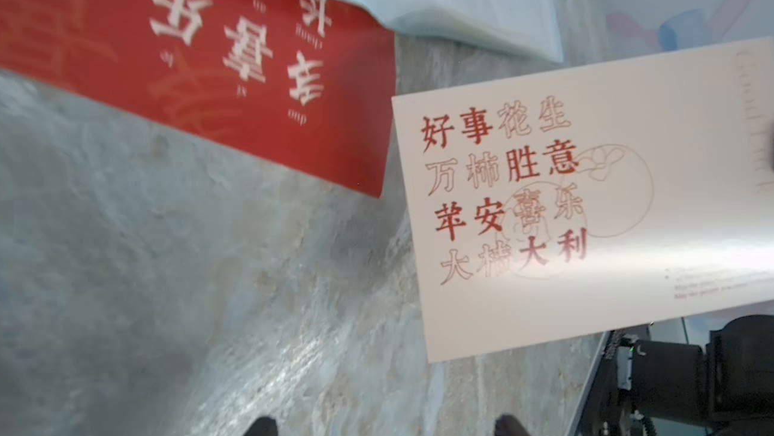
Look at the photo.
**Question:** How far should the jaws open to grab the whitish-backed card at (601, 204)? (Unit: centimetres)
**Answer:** 9.3 centimetres

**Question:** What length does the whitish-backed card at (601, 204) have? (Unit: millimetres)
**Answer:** 140 millimetres

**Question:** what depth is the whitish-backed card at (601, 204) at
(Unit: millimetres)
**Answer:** 151 millimetres

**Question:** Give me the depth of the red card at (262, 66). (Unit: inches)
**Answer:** 5.6 inches

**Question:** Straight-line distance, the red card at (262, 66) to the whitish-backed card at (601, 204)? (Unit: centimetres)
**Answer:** 13.4 centimetres

